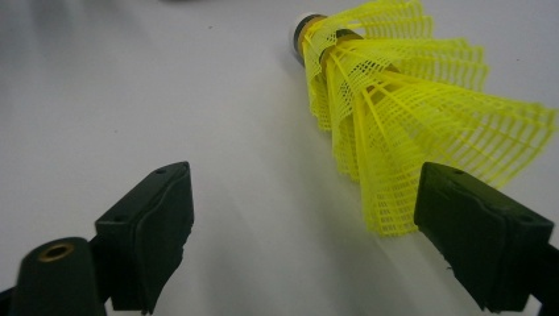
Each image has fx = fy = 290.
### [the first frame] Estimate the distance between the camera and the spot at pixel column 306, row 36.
15.5 cm.

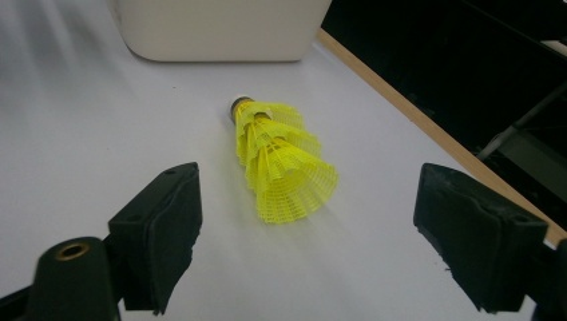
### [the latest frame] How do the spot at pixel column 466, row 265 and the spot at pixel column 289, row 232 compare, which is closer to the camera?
The spot at pixel column 466, row 265.

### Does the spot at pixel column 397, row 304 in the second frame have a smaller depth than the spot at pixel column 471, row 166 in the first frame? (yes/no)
No.

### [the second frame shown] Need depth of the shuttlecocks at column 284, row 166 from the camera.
20.3 cm.

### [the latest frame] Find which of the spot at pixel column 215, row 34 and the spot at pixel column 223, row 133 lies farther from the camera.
The spot at pixel column 215, row 34.

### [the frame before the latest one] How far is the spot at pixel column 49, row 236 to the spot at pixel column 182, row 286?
5.8 cm.

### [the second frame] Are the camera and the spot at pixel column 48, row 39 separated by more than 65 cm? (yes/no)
No.

